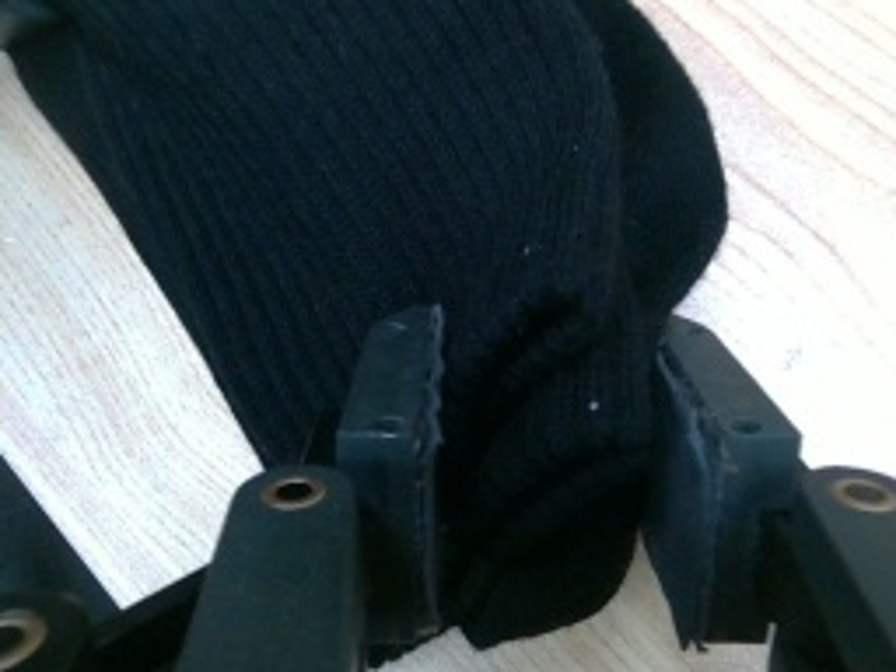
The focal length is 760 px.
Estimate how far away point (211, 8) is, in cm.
10.3
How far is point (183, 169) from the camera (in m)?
0.12
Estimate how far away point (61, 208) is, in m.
0.15
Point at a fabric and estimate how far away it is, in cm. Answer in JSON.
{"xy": [362, 99], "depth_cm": 10.5}
